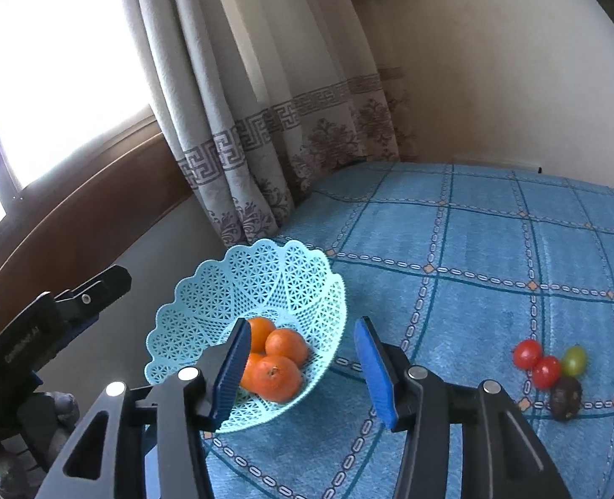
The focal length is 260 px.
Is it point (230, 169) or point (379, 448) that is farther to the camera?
point (230, 169)

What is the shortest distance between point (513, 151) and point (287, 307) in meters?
1.076

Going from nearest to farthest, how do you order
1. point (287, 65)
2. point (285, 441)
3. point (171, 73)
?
point (285, 441), point (171, 73), point (287, 65)

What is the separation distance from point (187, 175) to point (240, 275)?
156 millimetres

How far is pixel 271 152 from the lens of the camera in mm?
371

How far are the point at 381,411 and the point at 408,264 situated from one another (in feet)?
0.760

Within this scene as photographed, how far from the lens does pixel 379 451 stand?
14.5 centimetres

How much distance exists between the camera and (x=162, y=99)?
245 millimetres

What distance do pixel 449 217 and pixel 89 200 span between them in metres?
0.480

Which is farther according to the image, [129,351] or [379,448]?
[129,351]

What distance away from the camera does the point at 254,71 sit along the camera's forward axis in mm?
349

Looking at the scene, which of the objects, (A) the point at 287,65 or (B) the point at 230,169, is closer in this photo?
(B) the point at 230,169

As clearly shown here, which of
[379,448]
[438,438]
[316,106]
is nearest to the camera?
[438,438]

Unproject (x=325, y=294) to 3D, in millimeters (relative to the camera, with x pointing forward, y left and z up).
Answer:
(248, -18, -44)

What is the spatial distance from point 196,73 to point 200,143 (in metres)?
0.089

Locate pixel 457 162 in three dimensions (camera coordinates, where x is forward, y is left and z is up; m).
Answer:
(0.936, -0.642, 0.377)

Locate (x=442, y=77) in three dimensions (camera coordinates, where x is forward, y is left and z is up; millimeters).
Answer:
(738, -521, 667)

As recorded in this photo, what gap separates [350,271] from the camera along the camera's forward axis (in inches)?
11.72

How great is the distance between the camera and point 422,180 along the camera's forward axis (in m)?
0.406

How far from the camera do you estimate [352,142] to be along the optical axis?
22.32 inches

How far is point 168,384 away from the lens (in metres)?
0.065

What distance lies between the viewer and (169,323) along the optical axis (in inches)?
10.30

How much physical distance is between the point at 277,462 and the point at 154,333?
185mm
